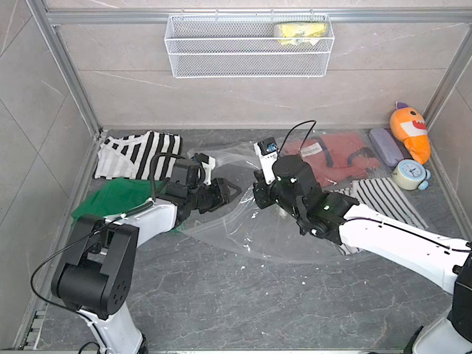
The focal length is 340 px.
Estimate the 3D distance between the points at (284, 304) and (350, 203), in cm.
39.0
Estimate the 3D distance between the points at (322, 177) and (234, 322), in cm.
48.4
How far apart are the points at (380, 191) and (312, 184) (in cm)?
53.0
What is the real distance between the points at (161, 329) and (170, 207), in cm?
33.7
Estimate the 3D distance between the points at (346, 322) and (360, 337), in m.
0.04
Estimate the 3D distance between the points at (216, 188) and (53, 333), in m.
0.51
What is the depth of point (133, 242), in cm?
49.9
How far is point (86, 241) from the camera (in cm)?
50.3
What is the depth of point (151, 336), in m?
0.80
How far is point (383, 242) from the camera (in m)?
0.52
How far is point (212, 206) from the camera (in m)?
0.85
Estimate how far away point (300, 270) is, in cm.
89.3
